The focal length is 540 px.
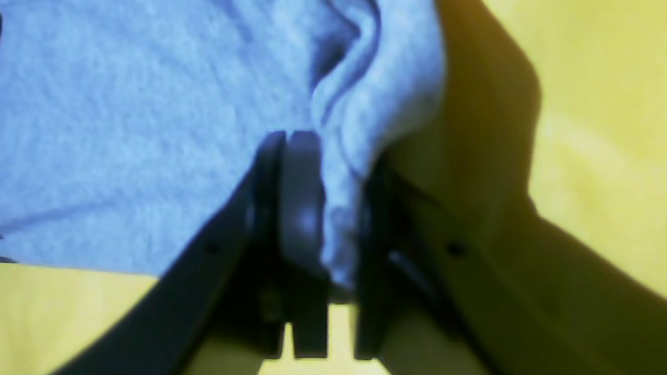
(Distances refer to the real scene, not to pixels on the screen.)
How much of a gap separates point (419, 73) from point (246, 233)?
0.149ft

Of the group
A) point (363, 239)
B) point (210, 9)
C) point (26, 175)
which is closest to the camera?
point (363, 239)

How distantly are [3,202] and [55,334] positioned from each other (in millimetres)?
60

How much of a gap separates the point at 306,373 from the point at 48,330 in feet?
0.39

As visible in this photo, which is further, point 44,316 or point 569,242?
point 44,316

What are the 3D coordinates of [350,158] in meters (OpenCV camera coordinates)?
(0.003, -0.005, 0.100)

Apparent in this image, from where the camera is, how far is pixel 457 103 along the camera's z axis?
115mm

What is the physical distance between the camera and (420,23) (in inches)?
4.30

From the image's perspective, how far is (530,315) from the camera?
7.0 centimetres

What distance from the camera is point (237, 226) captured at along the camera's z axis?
3.57 inches

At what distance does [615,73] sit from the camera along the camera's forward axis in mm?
104

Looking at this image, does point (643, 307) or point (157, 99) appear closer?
point (643, 307)

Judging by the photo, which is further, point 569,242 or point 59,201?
point 59,201

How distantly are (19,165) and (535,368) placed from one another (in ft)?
0.70

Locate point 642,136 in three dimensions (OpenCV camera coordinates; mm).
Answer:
(58, -9, 102)

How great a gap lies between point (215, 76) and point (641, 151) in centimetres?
10.8

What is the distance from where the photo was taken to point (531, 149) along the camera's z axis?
11.3 cm

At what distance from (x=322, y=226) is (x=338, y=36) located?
0.155ft

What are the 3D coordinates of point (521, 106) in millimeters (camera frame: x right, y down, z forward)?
(40, -17, 114)

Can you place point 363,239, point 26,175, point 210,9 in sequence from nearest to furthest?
1. point 363,239
2. point 210,9
3. point 26,175

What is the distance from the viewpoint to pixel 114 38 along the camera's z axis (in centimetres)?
17.7

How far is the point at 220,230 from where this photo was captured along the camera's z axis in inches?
3.55

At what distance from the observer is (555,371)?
2.37 inches
